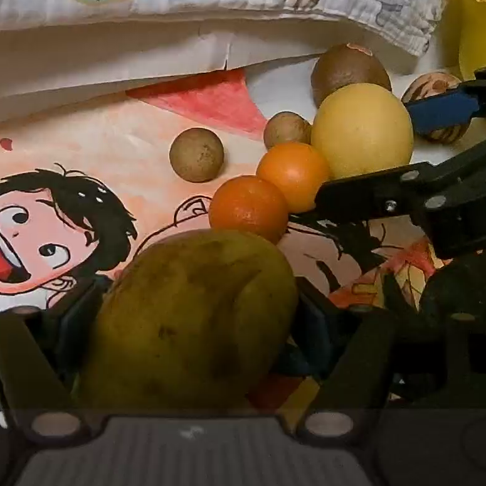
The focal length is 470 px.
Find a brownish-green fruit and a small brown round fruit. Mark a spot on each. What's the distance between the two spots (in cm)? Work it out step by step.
Brownish-green fruit: at (189, 328), depth ≈ 11.0 cm
Small brown round fruit: at (196, 150), depth ≈ 22.6 cm
Gap in the image plane ≈ 5.0 cm
Depth gap = 22.6 - 11.0 = 11.6 cm
Straight-line distance = sqrt(gap in the image plane^2 + depth gap^2) = sqrt(5.0^2 + 11.6^2) = 12.6 cm
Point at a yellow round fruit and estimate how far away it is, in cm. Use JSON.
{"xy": [364, 133], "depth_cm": 21.4}
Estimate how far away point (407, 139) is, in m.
0.218
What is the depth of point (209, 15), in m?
0.232
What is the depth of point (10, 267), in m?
0.176
